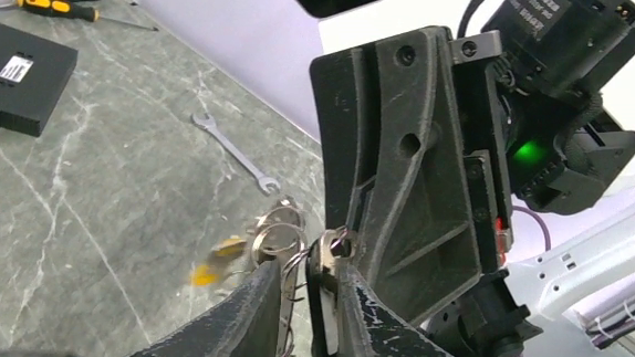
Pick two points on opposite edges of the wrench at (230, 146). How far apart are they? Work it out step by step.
Actual size ≈ 15.8 cm
Opposite edges: (199, 116), (274, 190)
Apparent size = sqrt((274 - 199)^2 + (190 - 116)^2) = 105 px
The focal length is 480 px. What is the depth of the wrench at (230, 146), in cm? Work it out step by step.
Depth = focal length * actual size / apparent size = 480 * 15.8 / 105 = 72.2 cm
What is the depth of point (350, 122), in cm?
18.4
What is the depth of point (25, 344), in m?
0.402
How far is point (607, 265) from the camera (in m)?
0.464
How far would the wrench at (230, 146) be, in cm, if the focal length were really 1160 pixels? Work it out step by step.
Depth = focal length * actual size / apparent size = 1160 * 15.8 / 105 = 174.6 cm
